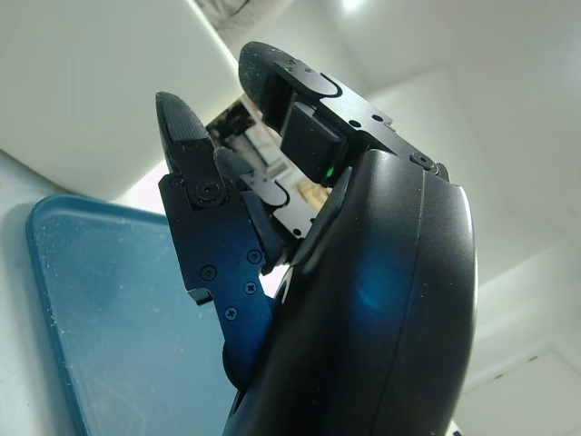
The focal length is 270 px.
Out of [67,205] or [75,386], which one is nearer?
[75,386]

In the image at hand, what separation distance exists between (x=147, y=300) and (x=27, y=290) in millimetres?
80

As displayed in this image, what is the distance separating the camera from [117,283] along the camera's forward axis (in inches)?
8.08

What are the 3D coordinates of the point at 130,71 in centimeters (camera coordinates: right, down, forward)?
(-10.4, -9.8, 18.8)

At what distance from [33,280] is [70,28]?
0.154m

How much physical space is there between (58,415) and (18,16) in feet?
0.723

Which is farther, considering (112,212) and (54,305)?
(112,212)

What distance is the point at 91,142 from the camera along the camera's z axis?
0.205 meters

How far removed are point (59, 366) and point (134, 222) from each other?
0.442 ft

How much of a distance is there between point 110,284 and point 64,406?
0.260 ft

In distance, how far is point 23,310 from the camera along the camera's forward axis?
0.147m

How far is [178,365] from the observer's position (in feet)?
0.686

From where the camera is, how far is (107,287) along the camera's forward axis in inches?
7.76

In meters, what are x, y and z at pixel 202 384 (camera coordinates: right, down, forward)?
(-0.062, 0.137, 0.217)

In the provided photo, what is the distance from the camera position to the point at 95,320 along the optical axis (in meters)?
0.177

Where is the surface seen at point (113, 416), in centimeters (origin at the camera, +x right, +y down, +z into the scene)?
(-9.6, 11.7, 15.4)

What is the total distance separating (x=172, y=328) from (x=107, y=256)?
0.077 m

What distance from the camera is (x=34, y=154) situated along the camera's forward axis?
0.629 feet

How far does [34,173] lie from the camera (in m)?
0.199

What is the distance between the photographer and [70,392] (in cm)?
14.2
